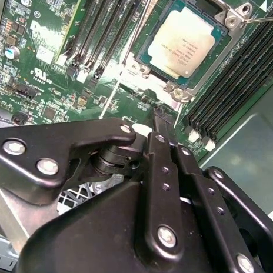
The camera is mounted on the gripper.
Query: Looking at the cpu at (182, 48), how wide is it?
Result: About 4.3 cm.
